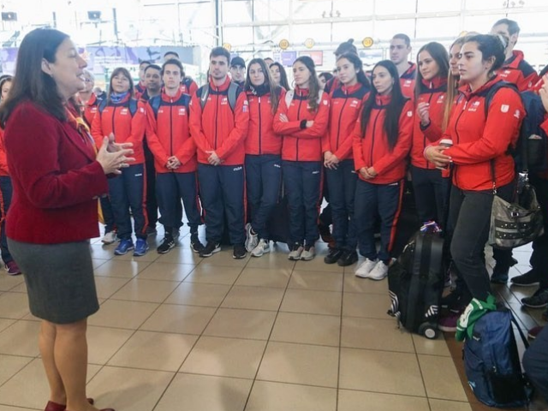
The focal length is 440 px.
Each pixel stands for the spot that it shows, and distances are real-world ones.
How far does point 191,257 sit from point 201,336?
1467mm

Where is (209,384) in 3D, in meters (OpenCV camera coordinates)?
(-0.32, 0.87, 2.13)

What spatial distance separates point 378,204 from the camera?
3.47 metres

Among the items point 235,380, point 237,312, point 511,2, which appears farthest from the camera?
point 511,2

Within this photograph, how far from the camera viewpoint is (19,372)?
2190 mm

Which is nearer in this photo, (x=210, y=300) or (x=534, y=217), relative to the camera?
(x=534, y=217)

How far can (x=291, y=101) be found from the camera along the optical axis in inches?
148

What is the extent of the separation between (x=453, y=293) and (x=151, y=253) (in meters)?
2.60

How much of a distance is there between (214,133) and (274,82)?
682mm

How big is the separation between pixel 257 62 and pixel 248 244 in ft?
5.32

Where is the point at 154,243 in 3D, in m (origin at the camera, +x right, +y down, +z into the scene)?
(-1.20, 0.38, 4.37)

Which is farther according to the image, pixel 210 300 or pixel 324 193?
pixel 324 193

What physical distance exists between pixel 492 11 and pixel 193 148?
6.81 m

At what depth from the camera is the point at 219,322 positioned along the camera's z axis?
2756 mm

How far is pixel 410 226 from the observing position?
357 centimetres

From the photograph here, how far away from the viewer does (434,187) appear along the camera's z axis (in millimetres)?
3231

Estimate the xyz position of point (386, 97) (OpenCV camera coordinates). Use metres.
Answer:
(0.83, -0.80, 3.31)

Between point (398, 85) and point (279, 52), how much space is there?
6.29m

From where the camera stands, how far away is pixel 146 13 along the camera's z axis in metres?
9.56

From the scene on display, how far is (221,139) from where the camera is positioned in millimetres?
3801

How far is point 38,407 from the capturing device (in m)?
1.94

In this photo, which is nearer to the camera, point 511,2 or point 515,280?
point 515,280

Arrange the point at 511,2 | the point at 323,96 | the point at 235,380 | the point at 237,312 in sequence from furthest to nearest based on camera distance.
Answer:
the point at 511,2 > the point at 323,96 > the point at 237,312 > the point at 235,380
